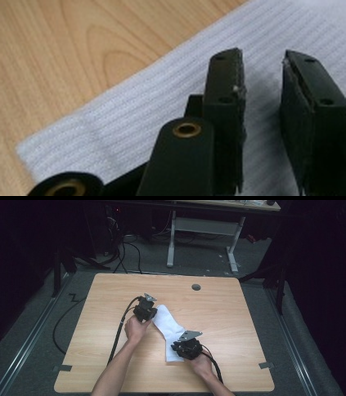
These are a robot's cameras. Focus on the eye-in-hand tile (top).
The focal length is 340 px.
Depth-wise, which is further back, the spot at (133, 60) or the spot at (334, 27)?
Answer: The spot at (133, 60)
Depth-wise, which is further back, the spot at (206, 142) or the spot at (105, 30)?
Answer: The spot at (105, 30)
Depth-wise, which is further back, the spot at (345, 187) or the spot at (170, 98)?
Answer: The spot at (170, 98)
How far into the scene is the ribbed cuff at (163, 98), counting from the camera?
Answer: Roughly 4.8 inches
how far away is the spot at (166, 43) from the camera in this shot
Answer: Roughly 5.2 inches
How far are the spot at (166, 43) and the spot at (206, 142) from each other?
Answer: Roughly 2.8 inches
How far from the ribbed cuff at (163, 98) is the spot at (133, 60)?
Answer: Roughly 0.8 inches
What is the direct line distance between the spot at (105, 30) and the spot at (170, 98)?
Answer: Roughly 1.7 inches
